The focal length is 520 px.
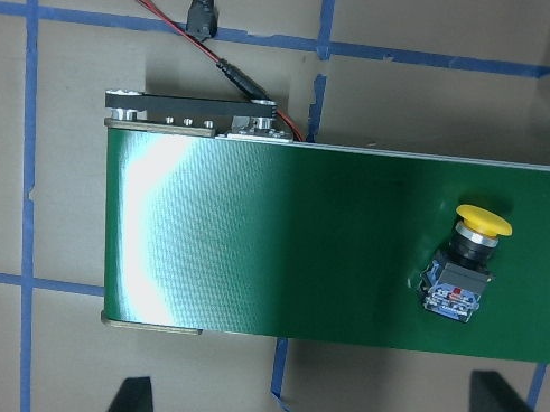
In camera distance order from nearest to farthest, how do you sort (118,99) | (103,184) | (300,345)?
(118,99), (103,184), (300,345)

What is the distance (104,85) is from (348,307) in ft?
0.88

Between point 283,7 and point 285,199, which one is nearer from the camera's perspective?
point 285,199

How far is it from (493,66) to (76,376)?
46.7cm

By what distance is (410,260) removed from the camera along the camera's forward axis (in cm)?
38.6

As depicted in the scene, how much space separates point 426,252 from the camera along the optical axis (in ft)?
1.26

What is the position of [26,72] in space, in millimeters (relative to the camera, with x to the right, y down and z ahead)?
(-208, -112, 430)

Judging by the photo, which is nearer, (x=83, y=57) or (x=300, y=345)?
(x=83, y=57)

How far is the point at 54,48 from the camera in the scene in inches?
16.70

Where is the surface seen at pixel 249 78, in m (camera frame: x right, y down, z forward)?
(-0.021, -0.105, 0.426)

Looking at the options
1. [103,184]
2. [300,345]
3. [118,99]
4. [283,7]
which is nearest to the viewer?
[118,99]

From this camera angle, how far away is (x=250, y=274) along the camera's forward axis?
0.39 m

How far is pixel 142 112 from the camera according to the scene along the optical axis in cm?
37.2

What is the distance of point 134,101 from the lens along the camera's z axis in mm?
368

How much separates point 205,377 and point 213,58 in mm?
294

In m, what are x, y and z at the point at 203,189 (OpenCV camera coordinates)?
(-0.052, -0.012, 0.376)

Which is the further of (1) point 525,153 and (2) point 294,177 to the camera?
(1) point 525,153

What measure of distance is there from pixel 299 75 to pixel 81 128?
7.51 inches

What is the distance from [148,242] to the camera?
386 millimetres

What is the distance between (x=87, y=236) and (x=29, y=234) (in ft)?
0.17

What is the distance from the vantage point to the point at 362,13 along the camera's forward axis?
16.23 inches

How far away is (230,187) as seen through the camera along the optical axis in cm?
37.6

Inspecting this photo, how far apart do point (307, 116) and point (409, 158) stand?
0.10 meters
